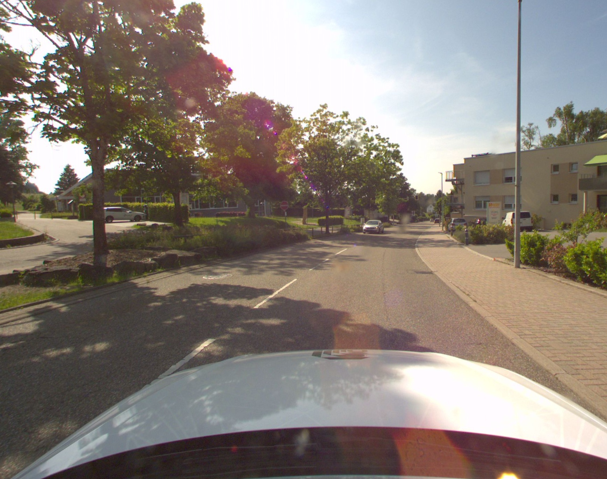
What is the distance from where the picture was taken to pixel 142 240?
1444cm

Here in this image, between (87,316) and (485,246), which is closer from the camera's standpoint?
(87,316)

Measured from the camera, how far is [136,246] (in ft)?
45.6

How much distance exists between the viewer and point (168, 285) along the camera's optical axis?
28.2ft

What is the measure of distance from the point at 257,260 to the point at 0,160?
314 ft

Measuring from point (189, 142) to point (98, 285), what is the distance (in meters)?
5.44

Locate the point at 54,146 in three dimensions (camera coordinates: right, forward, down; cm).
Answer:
(-579, 847, -219)

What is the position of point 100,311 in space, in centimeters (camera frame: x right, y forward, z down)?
(-343, 624, 120)

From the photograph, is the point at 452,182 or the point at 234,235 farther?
the point at 452,182

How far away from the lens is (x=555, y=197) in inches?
1227

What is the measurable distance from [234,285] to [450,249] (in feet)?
40.5

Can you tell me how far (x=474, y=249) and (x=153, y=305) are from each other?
14.9 meters

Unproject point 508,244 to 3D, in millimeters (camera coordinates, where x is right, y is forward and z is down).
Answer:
(7123, 11116, 169)

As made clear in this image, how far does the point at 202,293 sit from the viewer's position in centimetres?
746

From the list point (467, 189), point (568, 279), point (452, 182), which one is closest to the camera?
point (568, 279)

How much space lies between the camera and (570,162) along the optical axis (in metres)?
29.3

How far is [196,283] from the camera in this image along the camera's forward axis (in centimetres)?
876

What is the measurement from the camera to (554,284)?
7081mm

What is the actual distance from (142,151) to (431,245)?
67.7 feet

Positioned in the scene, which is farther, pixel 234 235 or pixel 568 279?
pixel 234 235

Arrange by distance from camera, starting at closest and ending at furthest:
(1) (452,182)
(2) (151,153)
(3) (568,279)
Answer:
(3) (568,279) < (2) (151,153) < (1) (452,182)

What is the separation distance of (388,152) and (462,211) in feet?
40.9

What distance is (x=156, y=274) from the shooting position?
986cm
